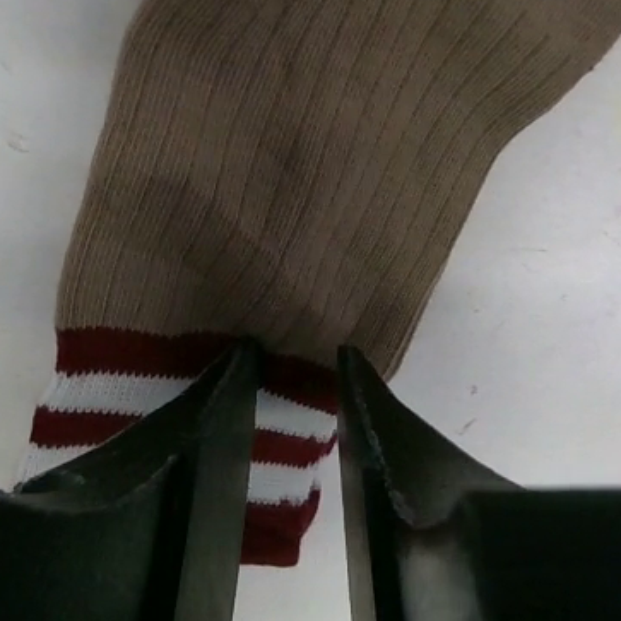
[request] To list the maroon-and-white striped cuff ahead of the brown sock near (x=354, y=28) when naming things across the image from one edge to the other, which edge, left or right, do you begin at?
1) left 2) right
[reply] 1
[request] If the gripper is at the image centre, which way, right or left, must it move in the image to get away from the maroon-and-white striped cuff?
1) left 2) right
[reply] 2
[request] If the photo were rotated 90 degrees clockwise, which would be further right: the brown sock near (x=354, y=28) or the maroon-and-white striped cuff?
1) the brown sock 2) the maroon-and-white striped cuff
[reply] 1
